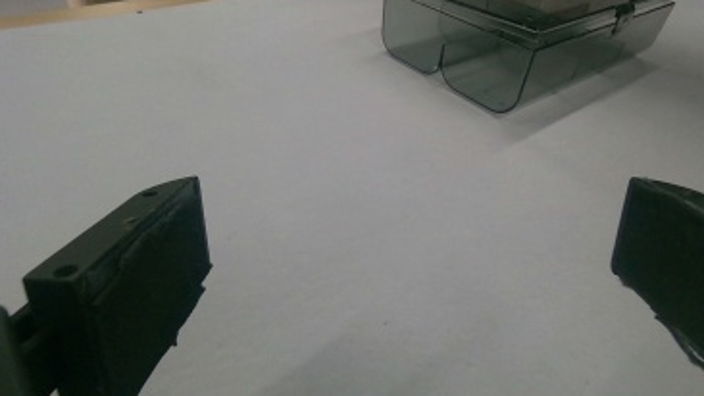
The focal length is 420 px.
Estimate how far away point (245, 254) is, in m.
0.160
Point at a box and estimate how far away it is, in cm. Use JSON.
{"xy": [526, 31], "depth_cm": 21.9}
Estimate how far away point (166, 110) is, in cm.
23.9
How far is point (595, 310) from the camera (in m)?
0.150
